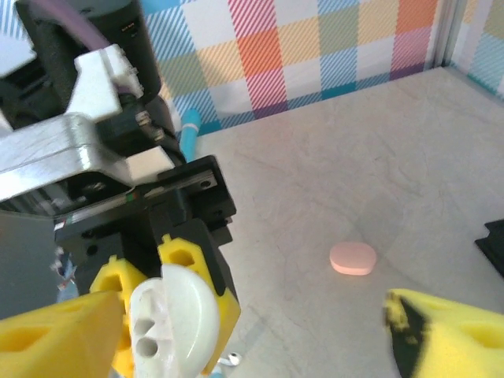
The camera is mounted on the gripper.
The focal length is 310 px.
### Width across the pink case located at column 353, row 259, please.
0.059 m or so.

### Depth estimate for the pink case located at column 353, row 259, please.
Approximately 0.406 m.

